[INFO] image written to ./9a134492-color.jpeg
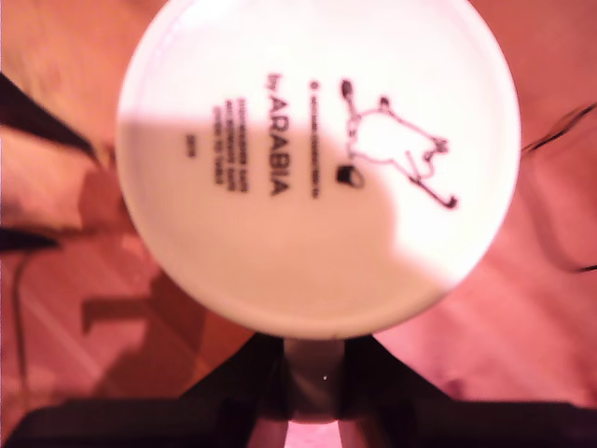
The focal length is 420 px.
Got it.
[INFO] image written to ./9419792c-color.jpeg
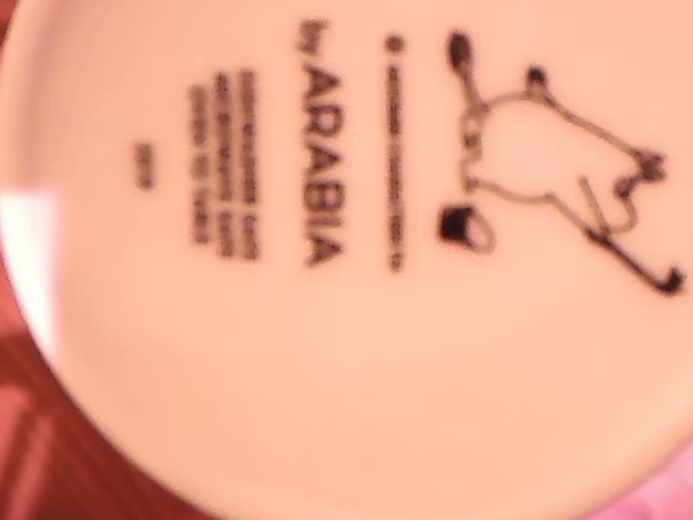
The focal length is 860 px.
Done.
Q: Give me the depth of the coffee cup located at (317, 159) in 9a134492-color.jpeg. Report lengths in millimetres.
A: 77 millimeters
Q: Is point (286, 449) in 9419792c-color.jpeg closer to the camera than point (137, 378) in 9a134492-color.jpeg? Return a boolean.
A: True
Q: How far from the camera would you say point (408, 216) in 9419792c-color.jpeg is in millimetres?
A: 78 millimeters
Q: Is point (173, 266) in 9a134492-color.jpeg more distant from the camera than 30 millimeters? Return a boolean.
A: True
